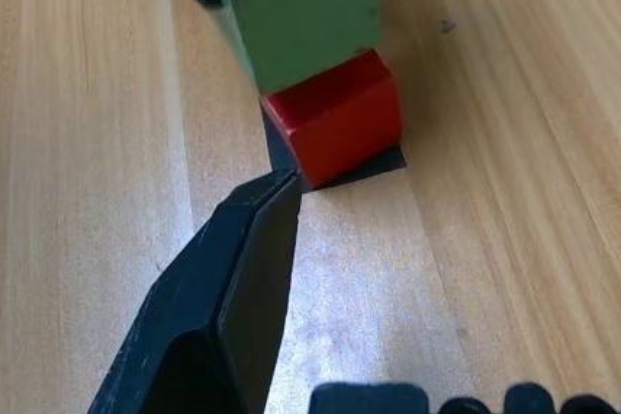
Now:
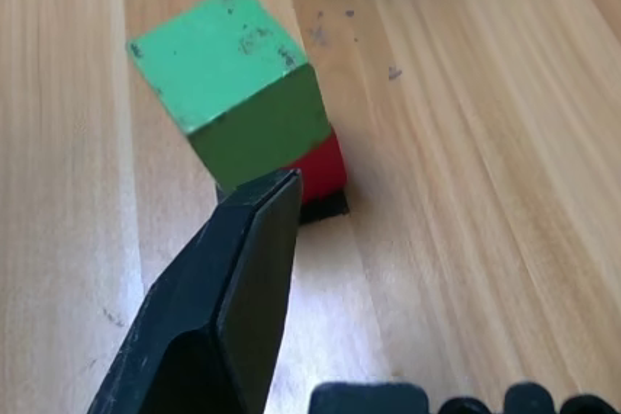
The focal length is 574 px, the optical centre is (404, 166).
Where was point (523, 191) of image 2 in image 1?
[587, 144]
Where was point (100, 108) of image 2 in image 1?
[147, 64]
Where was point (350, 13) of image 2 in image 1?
out of view
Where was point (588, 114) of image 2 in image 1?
out of view
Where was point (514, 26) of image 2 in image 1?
out of view
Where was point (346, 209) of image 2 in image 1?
[402, 164]
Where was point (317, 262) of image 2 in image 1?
[373, 217]
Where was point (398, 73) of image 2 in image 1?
[452, 26]
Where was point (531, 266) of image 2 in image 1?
[600, 221]
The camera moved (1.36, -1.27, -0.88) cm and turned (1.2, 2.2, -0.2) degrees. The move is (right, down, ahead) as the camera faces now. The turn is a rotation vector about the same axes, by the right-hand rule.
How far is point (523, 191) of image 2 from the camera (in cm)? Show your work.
Same point in image 1: (587, 144)
Lens distortion: small
With the camera's turn undone = (587, 144) rotated by (-1.2, -2.2, 0.2) degrees = (563, 157)
Shift in x = 563 - 523 = 40 px
Pixels from centre = 563 - 404 = 159 px
Depth = (focal length * move right - pixels from centre * move ahead) / shift = (574 * 1.36 - 159 * (-0.88)) / 40 = (780.64 - (-139.92)) / 40 = 920.56 / 40 = 23.0 cm
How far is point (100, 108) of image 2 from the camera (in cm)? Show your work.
Same point in image 1: (147, 64)
Lens distortion: small
With the camera's turn undone = (147, 64) rotated by (-1.2, -2.2, 0.2) degrees = (121, 74)
Shift in y = 74 - 108 = -34 px
Pixels from centre = 74 - 166 = -92 px
Depth = (focal length * move down - pixels from centre * move ahead) / shift = (574 * (-1.27) - (-92) * (-0.88)) / (-34) = (-728.98 - 80.96) / (-34) = -809.94 / (-34) = 23.8 cm
